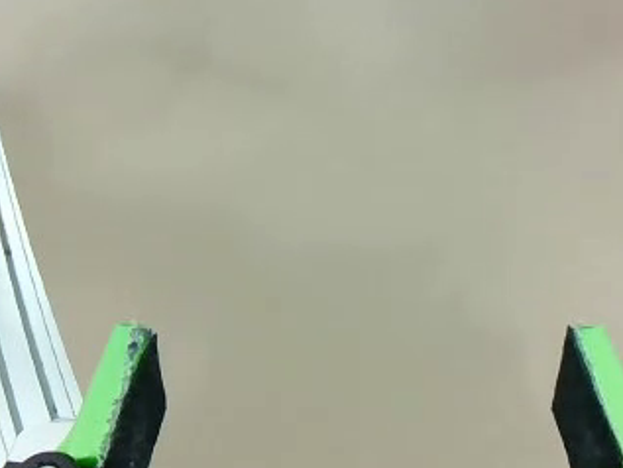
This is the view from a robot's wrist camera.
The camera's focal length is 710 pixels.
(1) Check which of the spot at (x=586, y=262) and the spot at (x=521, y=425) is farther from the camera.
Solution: The spot at (x=586, y=262)
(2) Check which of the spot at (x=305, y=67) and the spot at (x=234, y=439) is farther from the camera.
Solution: The spot at (x=305, y=67)
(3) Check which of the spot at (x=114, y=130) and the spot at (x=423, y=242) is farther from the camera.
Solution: The spot at (x=114, y=130)
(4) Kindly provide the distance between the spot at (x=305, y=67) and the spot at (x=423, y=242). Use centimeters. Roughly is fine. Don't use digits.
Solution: Eighteen centimetres
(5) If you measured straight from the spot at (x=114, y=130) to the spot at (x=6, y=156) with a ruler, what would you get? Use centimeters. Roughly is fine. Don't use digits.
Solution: Eight centimetres
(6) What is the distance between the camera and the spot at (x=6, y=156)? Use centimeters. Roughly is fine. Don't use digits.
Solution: Forty-seven centimetres
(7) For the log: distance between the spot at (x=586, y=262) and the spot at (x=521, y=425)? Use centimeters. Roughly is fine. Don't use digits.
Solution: Twelve centimetres
